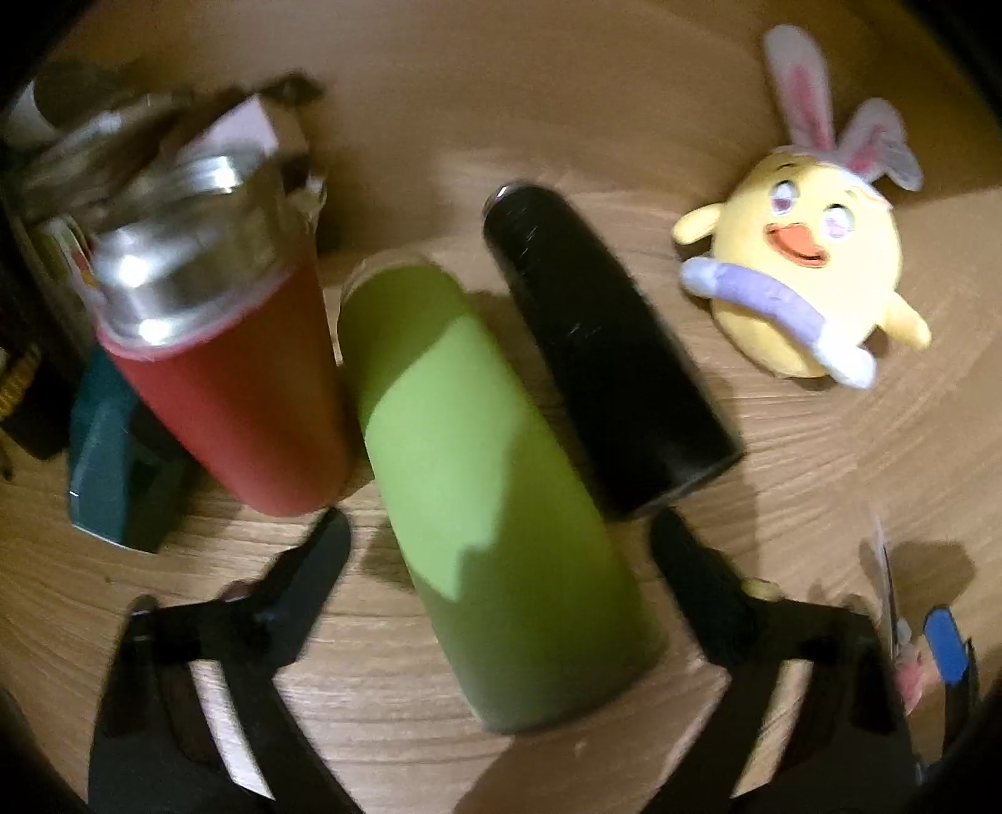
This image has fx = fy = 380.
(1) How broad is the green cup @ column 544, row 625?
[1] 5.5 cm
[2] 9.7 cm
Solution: [1]
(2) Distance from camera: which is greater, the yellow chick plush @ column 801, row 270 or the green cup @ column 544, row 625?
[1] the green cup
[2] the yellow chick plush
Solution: [2]
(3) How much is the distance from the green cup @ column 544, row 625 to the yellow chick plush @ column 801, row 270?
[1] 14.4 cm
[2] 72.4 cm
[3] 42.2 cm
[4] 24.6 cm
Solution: [4]
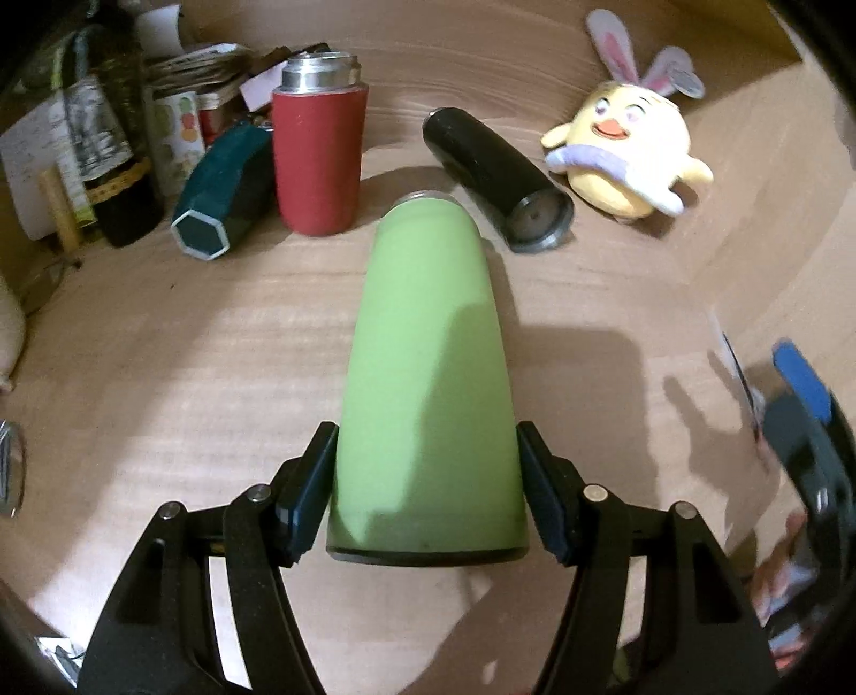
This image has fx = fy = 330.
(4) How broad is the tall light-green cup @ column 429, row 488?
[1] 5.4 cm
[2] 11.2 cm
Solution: [1]
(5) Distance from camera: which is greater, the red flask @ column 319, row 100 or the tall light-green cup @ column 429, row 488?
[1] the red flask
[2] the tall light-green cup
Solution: [1]
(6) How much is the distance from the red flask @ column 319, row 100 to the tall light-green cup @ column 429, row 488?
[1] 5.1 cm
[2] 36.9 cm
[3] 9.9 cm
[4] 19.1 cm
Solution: [4]
